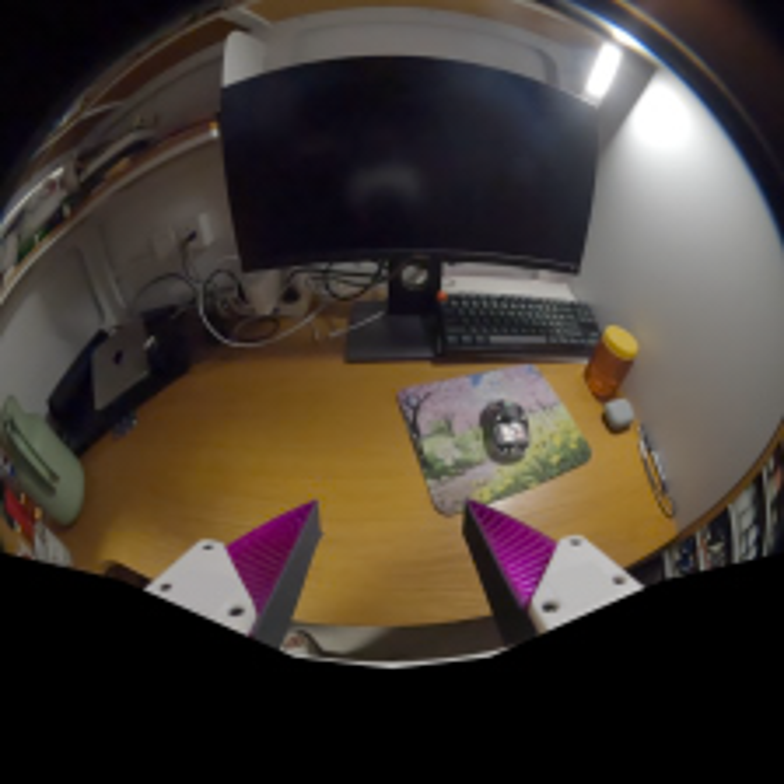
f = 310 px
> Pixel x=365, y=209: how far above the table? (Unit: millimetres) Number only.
259
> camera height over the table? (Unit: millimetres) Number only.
372
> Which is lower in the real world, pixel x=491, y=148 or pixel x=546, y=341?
pixel x=546, y=341
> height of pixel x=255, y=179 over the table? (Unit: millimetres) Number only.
327
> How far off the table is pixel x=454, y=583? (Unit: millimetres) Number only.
0
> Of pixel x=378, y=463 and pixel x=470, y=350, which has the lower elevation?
pixel x=378, y=463
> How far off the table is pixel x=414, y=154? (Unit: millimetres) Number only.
341
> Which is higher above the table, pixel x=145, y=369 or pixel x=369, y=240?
pixel x=369, y=240
